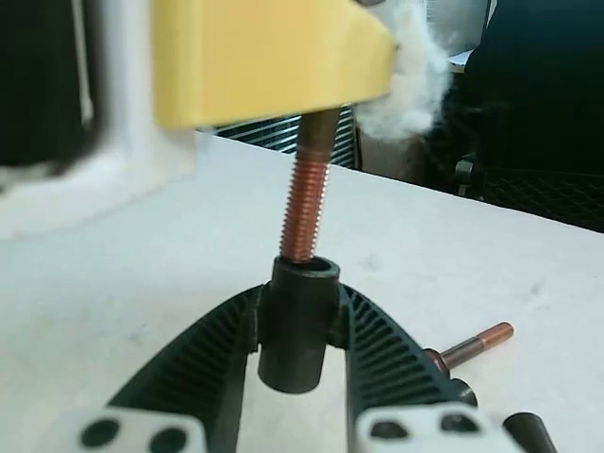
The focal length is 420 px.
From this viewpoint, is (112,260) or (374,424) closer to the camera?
(374,424)

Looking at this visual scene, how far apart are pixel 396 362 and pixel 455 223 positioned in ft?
1.142

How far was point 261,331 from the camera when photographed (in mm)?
122

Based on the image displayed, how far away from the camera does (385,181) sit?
0.517m

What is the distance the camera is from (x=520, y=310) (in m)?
0.296

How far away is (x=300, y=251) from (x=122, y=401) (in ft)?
0.179

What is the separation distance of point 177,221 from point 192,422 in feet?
1.215

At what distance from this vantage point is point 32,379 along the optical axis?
238mm

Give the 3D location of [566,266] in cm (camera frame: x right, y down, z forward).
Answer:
(20.8, 3.2, 34.6)

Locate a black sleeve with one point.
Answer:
(297, 326)

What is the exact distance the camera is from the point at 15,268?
0.342 metres

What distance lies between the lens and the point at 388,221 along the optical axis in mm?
422

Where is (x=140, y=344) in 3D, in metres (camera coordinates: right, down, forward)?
(-0.105, 0.073, 0.264)

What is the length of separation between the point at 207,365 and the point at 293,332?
0.031 m

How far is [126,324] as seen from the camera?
0.926 ft

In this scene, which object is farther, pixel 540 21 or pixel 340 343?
pixel 540 21

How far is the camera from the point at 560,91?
0.643 m

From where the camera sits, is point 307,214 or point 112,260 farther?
point 112,260
